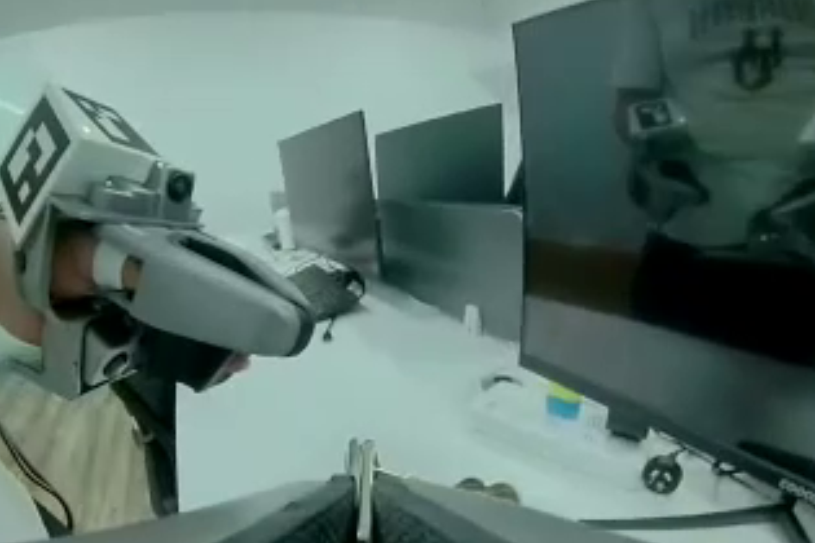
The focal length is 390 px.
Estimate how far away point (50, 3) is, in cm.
217.8
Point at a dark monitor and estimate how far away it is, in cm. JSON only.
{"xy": [324, 161], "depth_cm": 98.5}
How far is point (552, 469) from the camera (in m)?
0.41
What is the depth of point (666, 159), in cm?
24.7
